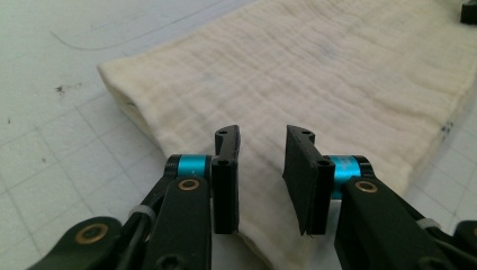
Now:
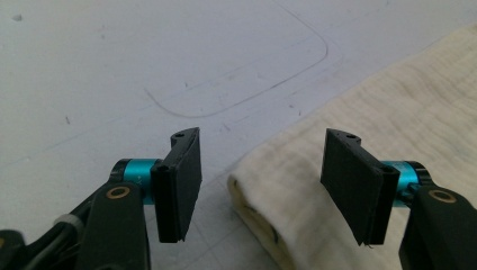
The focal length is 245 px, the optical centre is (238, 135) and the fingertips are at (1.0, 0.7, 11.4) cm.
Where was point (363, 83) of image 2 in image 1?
[246, 7]
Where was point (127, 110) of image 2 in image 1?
[32, 48]
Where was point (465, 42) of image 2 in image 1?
out of view
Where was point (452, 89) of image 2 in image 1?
[333, 8]
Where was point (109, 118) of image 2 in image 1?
[14, 55]
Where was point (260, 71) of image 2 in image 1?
[163, 11]
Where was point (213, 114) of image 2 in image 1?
[114, 46]
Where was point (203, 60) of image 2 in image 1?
[109, 6]
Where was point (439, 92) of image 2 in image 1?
[319, 10]
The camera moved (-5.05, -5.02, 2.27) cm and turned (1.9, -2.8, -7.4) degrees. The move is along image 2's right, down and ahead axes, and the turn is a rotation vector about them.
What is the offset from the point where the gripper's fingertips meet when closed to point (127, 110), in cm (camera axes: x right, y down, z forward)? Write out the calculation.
In image 1: (32, 48)
Lens distortion: small
Without the rotation = (32, 48) rotated by (-1.9, 2.8, 7.4) degrees = (66, 36)
Parallax in y = 36 - 110 = -74 px
Pixels from centre = 36 - 135 = -99 px
Depth = (focal length × move down - pixels from centre × move ahead) / parallax = (245 × (-5.02) - (-99) × 2.27) / (-74) = (-1229.9 - (-224.73)) / (-74) = -1005.17 / (-74) = 13.6 cm
Right of the camera = (x - centre x) × depth / focal length = (127 - 238) × 13.6 / 245 = -6.2 cm
Down from the camera = (y - centre y) × depth / focal length = (110 - 135) × 13.6 / 245 = -1.4 cm
From the fingertips = (right, down, depth) - fingertips = (-6.2, -1.4, 13.6) - (1.0, 0.7, 11.4) = (-7.2, -2.1, 2.2) cm
Between the fingers? no
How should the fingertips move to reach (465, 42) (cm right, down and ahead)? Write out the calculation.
In image 1: out of view, so can't triangulate
Estimated depth ≈ 21.3 cm
Right of the camera = (x - centre x) × depth / focal length = (465 - 238) × 21.3 / 245 = 19.7 cm
Down from the camera = (y - centre y) × depth / focal length = (42 - 135) × 21.3 / 245 = -8.1 cm
From the fingertips = (right, down, depth) - fingertips = (19.7, -8.1, 21.3) - (1.0, 0.7, 11.4) = (18.7, -8.8, 9.9) cm
Between the fingers? no
